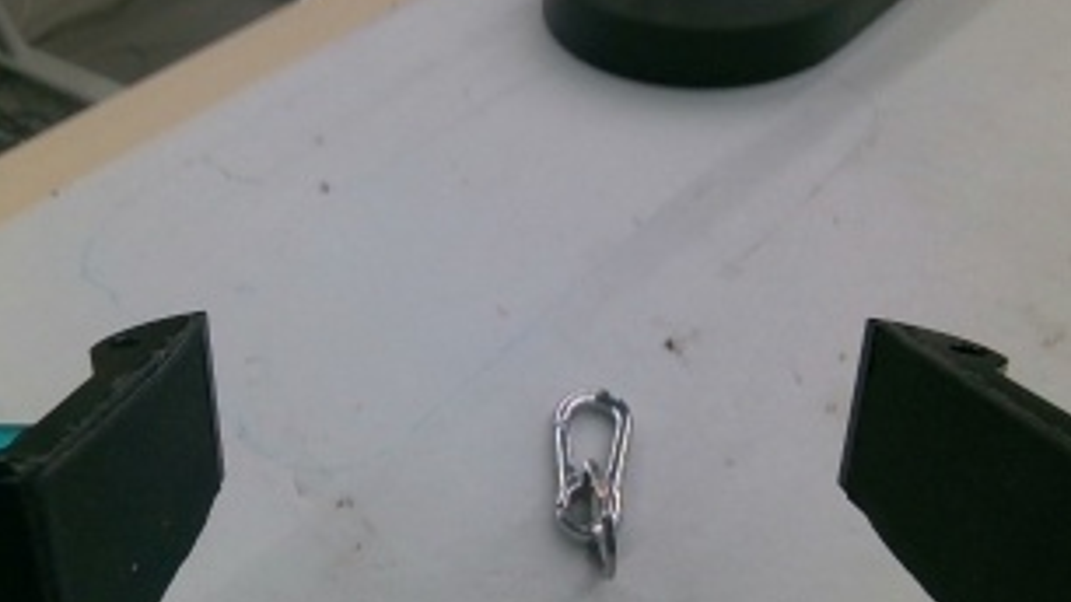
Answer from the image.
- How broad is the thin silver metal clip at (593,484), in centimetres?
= 1.8
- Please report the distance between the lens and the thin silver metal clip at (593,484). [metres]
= 0.216
